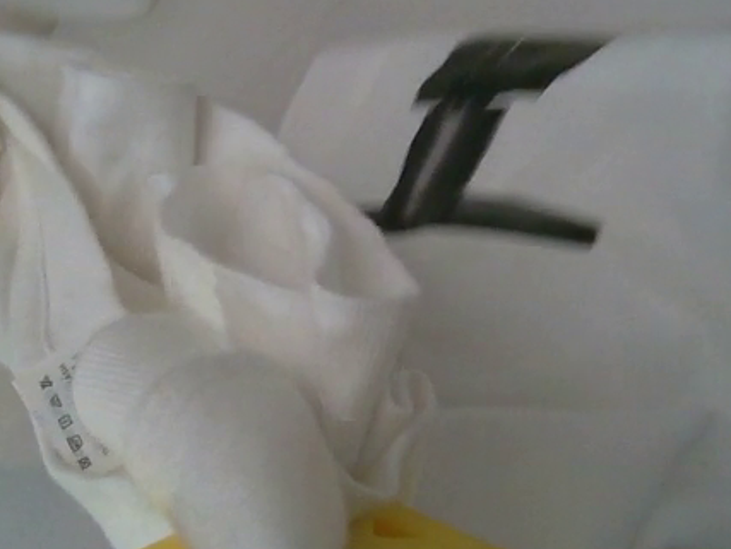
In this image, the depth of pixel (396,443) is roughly nine centimetres.
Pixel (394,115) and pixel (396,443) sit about twenty-one centimetres from each other.
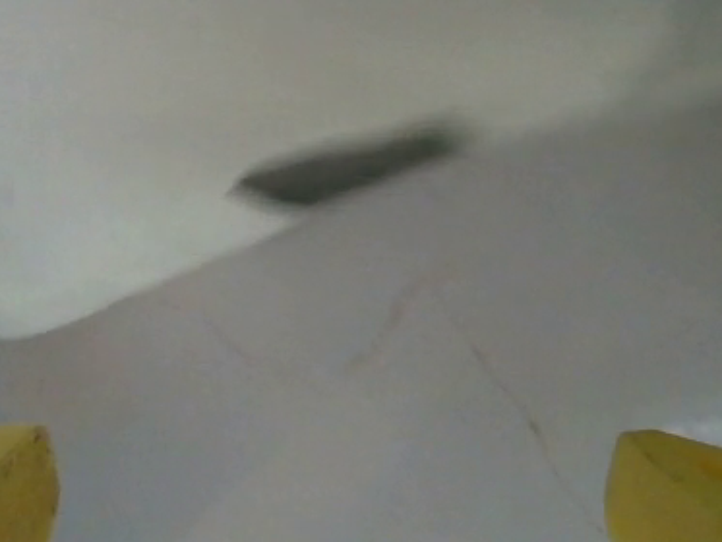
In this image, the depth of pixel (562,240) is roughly twelve centimetres.
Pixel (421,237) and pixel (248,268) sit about five centimetres from each other.
